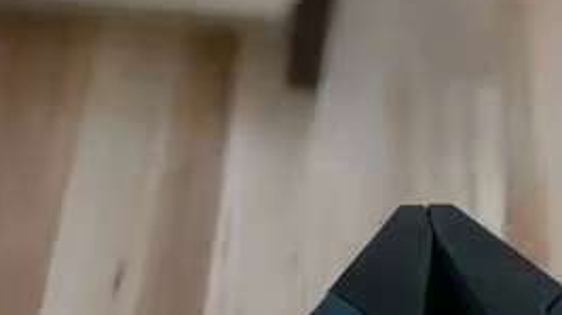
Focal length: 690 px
(1) From where this photo was taken, how far away is point (288, 41)?
Options: 82.4 centimetres | 22.2 centimetres | 11.5 centimetres | 42.7 centimetres
Solution: 22.2 centimetres
(2) what is distance of point (336, 106) to the camera
Options: 12.6 centimetres | 21.5 centimetres | 7.3 centimetres | 36.9 centimetres
Solution: 21.5 centimetres
(3) Compare the depth of point (383, 292) and point (501, 142); which is closer to the camera?
Options: point (501, 142) | point (383, 292)
Solution: point (383, 292)
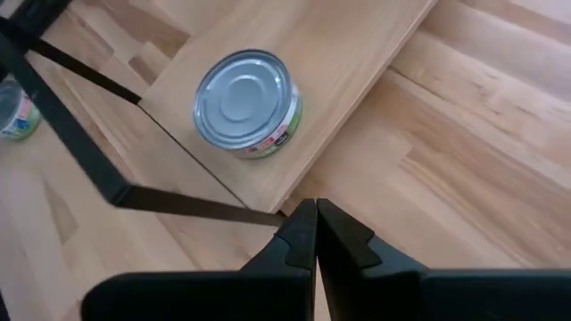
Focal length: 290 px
(4) From where this photo was taken, how far away is point (60, 275)?
Options: 91.9 centimetres | 33.5 centimetres | 55.5 centimetres | 20.3 centimetres
Solution: 33.5 centimetres
(5) what is distance of point (302, 148) to the camera
Options: 11.4 centimetres | 47.9 centimetres | 23.4 centimetres | 5.5 centimetres
Solution: 23.4 centimetres
(6) Compare the depth of point (169, 255) and point (275, 100); which is closer to the camera?
Options: point (275, 100) | point (169, 255)
Solution: point (275, 100)
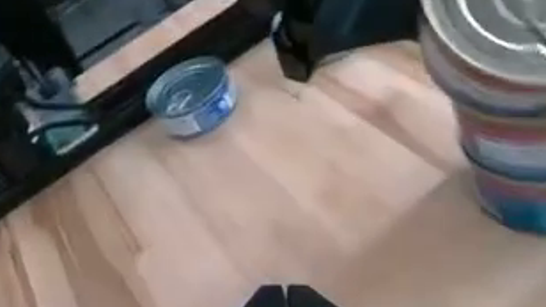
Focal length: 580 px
(7) From where this photo was taken, how far away is point (355, 139)?
Options: 47.4 centimetres | 76.8 centimetres | 29.3 centimetres
Solution: 47.4 centimetres
(8) what is distance of point (348, 22) to the camera
Options: 28.9 centimetres | 55.8 centimetres
Solution: 28.9 centimetres
(9) Compare the depth of point (202, 133) and point (499, 164); which is closer to the camera?
Options: point (499, 164) | point (202, 133)
Solution: point (499, 164)
